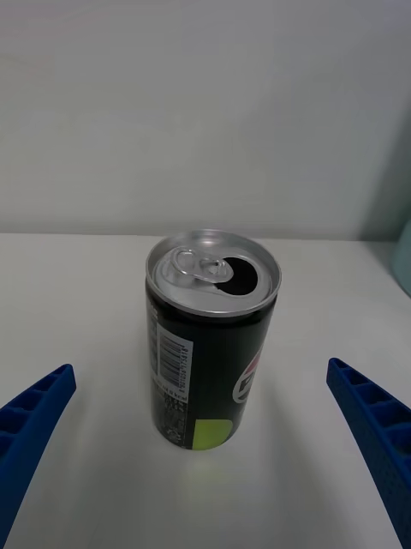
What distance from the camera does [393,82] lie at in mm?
269

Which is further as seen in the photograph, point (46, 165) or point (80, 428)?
point (46, 165)

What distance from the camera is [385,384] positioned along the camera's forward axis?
8.57 inches

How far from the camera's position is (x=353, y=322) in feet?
0.86

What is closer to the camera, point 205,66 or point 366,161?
point 205,66

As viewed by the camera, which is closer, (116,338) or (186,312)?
(186,312)

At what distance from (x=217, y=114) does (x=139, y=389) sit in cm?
22.2

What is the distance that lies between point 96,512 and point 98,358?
0.09 m

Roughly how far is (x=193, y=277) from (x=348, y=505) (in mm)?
133

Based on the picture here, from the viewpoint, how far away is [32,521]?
142mm

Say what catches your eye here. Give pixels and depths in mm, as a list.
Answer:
- can (211,343): 118 mm

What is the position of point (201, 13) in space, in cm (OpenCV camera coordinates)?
(-0.2, -18.6, 23.6)

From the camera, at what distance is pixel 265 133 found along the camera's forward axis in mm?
289

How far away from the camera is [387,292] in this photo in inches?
11.75

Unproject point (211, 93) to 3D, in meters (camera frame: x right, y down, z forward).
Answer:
(0.006, -0.146, 0.268)

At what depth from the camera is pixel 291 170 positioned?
1.023 feet

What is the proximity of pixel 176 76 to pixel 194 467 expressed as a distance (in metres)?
0.27

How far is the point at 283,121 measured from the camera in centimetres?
28.4
